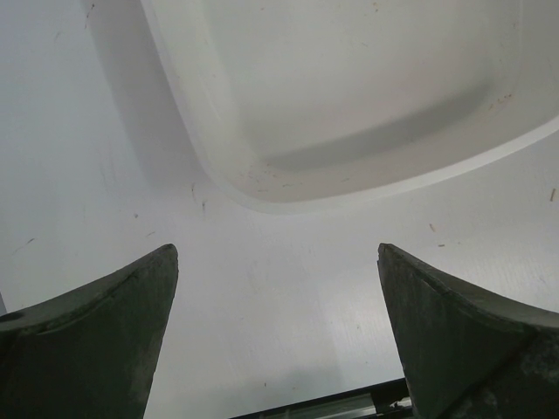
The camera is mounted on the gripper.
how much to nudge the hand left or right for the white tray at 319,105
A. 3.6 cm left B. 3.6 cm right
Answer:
B
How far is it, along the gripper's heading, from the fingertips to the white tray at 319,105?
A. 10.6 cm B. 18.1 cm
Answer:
B
